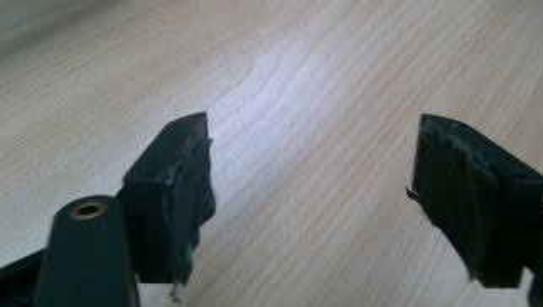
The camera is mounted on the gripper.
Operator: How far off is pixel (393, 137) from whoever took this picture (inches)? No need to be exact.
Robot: 7 inches
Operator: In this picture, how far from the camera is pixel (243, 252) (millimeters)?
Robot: 147 millimeters
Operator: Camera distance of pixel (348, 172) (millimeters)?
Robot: 168 millimeters
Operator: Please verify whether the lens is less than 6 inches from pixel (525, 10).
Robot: Nope
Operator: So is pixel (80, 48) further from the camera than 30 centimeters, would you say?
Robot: Nope
